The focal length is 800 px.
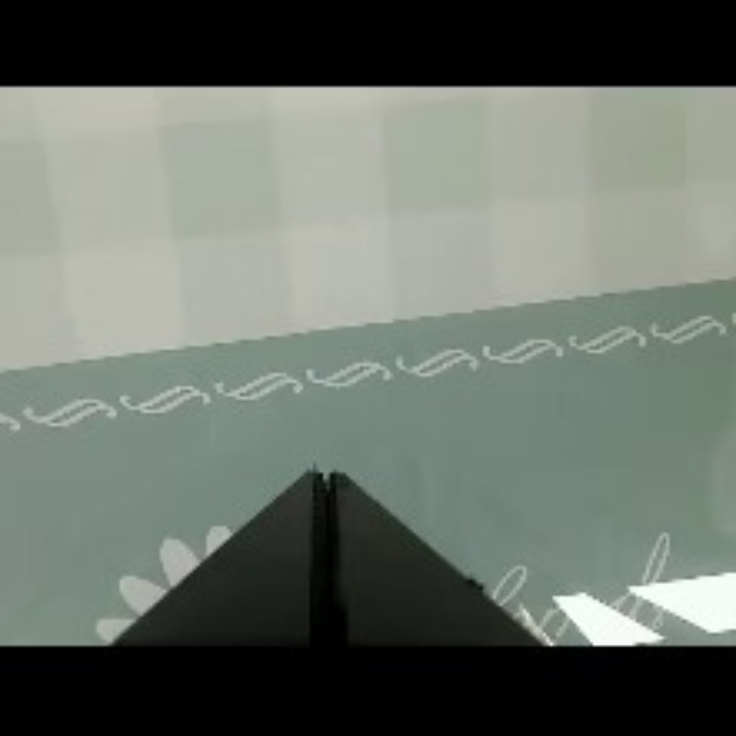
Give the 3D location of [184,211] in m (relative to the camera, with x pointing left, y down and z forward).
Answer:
(0.065, -0.056, 0.283)

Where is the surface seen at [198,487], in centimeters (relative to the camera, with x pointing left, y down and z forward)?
(6.5, 4.6, 30.6)

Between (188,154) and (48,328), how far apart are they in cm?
8.0

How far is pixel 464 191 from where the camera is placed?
0.983ft

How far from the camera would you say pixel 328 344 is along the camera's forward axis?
0.303 meters

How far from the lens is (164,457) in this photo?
11.85 inches

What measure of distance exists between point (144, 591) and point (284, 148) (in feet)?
0.583

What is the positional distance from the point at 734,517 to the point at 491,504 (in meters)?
0.111

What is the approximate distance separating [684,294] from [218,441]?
193 millimetres

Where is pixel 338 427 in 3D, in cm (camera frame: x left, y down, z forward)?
(1.2, 2.3, 31.1)

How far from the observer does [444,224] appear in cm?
30.1

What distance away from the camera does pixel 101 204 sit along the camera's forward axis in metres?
0.278

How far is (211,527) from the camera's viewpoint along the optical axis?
12.22 inches

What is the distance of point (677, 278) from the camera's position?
0.322m

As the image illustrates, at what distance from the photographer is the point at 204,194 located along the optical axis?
0.283 metres

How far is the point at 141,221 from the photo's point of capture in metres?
0.281

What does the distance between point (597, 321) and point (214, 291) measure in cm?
15.0

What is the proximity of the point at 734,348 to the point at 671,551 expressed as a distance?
0.091 m
